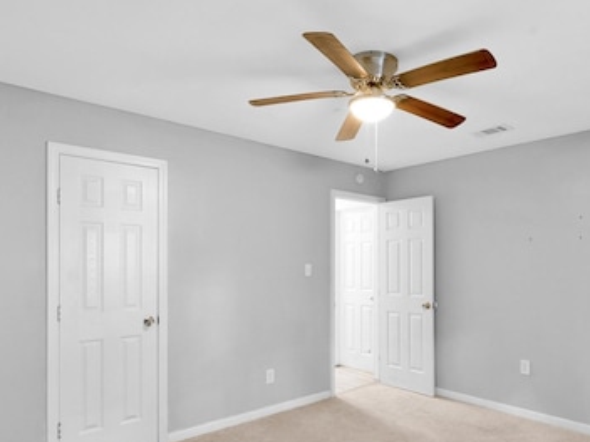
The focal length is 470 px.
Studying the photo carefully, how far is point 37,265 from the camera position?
10.2ft

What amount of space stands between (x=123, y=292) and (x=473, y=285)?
3.07 meters

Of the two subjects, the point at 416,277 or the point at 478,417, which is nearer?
the point at 478,417

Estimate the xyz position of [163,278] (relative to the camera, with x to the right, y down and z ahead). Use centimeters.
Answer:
(-97, 45, 359)

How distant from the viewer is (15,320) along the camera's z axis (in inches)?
118

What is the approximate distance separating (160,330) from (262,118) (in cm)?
175

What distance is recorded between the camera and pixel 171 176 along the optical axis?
3.74 m

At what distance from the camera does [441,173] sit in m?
4.72

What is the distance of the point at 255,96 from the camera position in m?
3.13

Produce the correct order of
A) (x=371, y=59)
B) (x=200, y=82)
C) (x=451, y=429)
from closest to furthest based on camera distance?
(x=371, y=59) → (x=200, y=82) → (x=451, y=429)

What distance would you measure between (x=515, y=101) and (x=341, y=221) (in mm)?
3316

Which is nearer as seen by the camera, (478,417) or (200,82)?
(200,82)

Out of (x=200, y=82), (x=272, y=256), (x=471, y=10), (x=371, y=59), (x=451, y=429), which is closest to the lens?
(x=471, y=10)

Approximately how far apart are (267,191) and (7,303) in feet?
6.93

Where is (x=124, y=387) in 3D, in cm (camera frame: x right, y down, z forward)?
(-119, 119, 337)

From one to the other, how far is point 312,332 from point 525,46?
121 inches

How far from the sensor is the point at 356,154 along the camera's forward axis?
15.1 feet

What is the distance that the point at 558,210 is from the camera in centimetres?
375

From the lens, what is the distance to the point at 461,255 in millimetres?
4456

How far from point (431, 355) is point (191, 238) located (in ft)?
8.58

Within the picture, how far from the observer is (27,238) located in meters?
3.09

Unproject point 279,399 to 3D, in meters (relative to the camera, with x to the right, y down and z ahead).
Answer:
(-0.14, 1.64, 4.17)

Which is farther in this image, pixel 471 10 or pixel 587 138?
pixel 587 138
